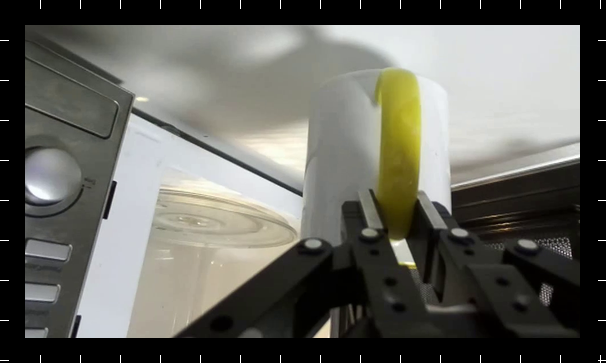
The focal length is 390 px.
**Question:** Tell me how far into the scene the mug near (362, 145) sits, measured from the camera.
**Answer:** 17.3 cm

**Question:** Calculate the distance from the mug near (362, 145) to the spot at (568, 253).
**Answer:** 26.1 cm

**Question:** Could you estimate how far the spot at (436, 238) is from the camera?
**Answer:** 13.3 cm

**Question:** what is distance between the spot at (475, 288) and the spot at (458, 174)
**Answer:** 33.0 cm

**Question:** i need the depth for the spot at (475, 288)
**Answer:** 9.7 cm

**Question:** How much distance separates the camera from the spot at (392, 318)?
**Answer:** 8.3 cm

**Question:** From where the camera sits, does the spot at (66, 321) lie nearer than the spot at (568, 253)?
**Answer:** Yep

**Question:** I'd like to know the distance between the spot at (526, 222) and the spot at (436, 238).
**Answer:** 27.3 cm

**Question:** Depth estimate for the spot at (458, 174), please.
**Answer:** 40.3 cm

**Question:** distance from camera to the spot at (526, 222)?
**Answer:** 35.4 cm

